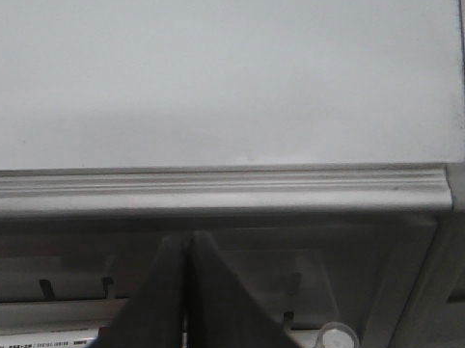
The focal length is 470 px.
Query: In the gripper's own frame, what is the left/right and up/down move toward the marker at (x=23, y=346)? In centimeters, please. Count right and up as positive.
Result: -10.3, -15.3
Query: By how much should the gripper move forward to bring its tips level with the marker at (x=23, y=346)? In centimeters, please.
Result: 13.6
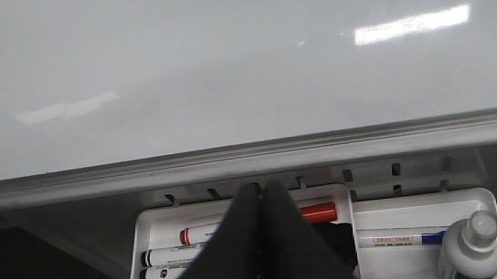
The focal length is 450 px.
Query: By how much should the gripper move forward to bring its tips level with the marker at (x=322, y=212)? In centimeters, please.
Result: 22.4
